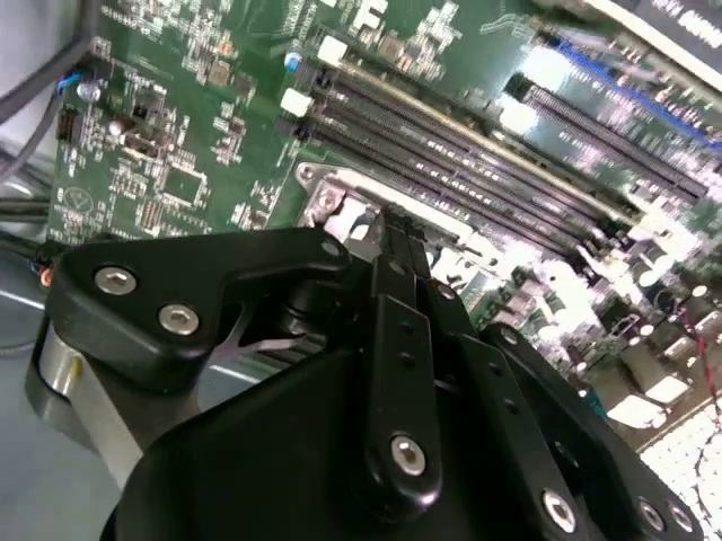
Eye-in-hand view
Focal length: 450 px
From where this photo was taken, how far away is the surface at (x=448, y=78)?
I'd say 16.5 cm.

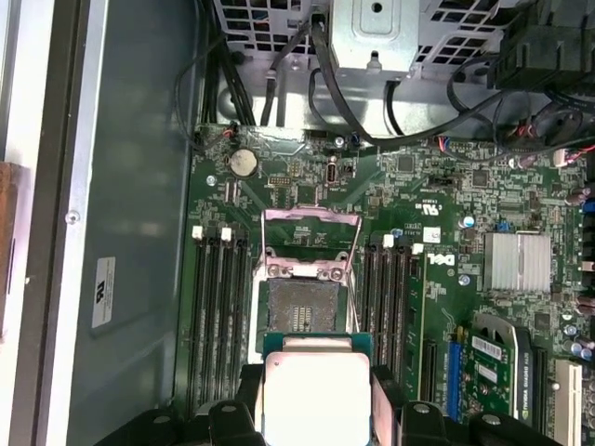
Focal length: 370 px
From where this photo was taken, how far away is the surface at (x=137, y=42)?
I'd say 18.3 cm.

